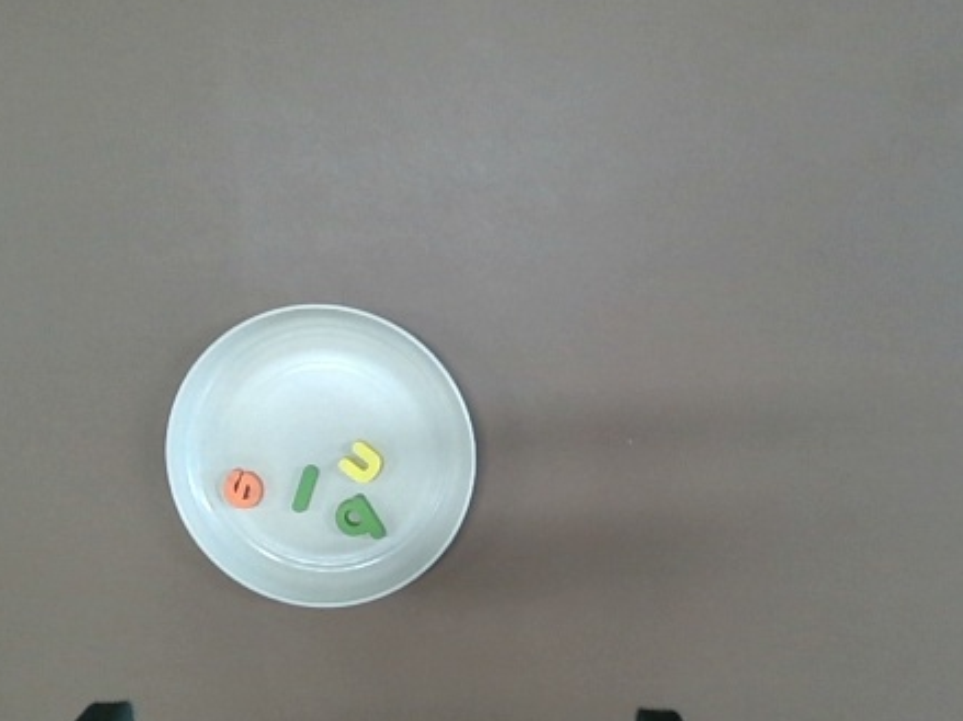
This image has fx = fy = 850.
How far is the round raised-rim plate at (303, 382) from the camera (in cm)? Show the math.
True size ~ 19.9 cm
Opposite edges: (167, 455), (474, 455)
Apparent size = 474 - 167 = 307 px
Distance from the camera = focal length * true size / apparent size = 850 * 19.9 / 307 = 55.1 cm
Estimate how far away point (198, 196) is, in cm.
54.4
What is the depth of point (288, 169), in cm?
53.9
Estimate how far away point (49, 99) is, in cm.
53.7
